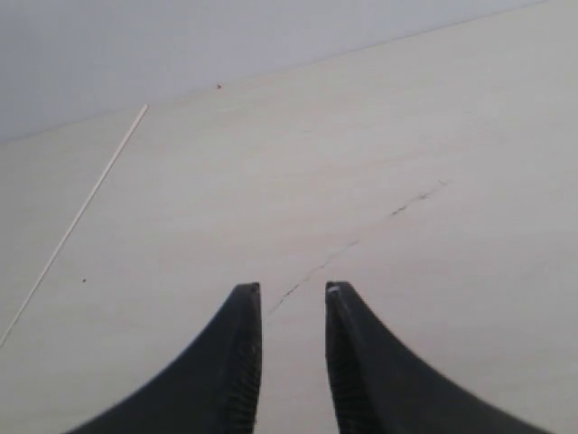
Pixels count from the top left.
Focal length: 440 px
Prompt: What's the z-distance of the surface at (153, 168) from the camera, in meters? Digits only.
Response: 0.545

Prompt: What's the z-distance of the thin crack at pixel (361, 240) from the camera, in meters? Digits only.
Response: 0.353

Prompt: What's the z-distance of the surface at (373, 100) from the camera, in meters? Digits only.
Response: 0.516

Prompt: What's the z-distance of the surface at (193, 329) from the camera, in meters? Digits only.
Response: 0.336

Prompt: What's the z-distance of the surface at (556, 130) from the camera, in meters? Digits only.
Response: 0.384

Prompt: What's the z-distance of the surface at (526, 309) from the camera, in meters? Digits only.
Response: 0.271

